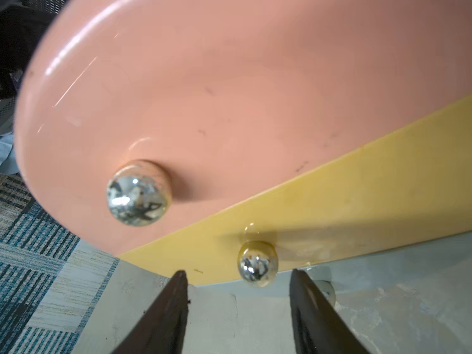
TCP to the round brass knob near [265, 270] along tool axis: 0.01 m
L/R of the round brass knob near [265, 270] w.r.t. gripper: Right
